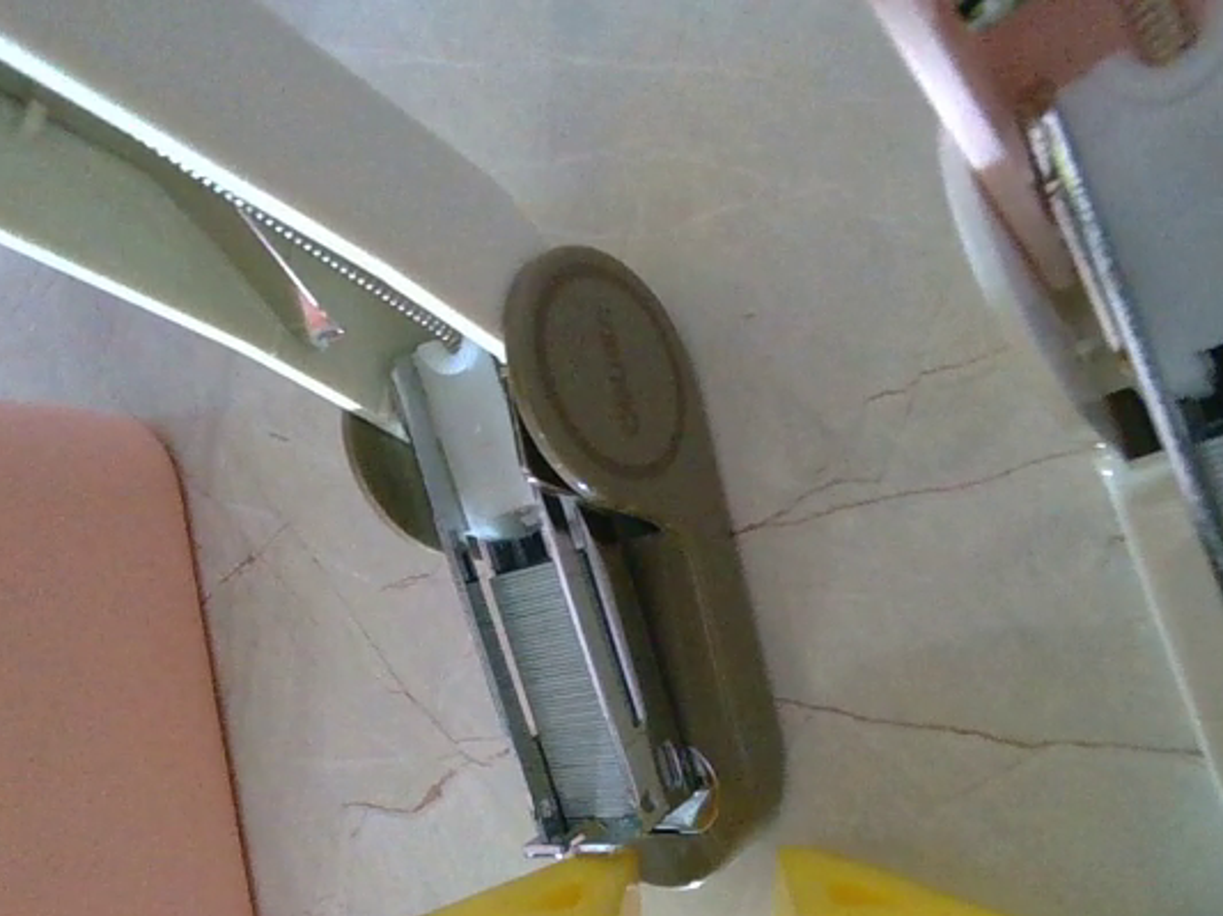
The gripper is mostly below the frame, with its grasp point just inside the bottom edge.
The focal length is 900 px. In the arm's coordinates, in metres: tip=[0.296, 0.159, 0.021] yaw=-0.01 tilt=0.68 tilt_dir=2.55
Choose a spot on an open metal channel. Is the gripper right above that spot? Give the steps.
Open metal channel: pixel (565, 666)
Spot straight below the gripper: (701, 894)
Offset right in the picture ~ -0.010 m
Offset up in the picture ~ 0.024 m
Picture right, in the arm's axes = (cos(yaw), sin(yaw)) = (cos(-0.01), sin(-0.01)) = (1.000, -0.010)
Picture up, in the arm's axes = (-sin(yaw), cos(yaw)) = (0.010, 1.000)
Move = offset right * picture right + offset up * picture up = -0.010 * (1.000, -0.010) + 0.024 * (0.010, 1.000) = (-0.010, 0.024) m
New position = tip + move = (0.296, 0.159) + (-0.010, 0.024) = (0.286, 0.183) m
Length of the move = sqrt((-0.010)**2 + 0.024**2) = 0.026 m
Lined up (within 0.02 m)? 0.026 >= 0.02, so no
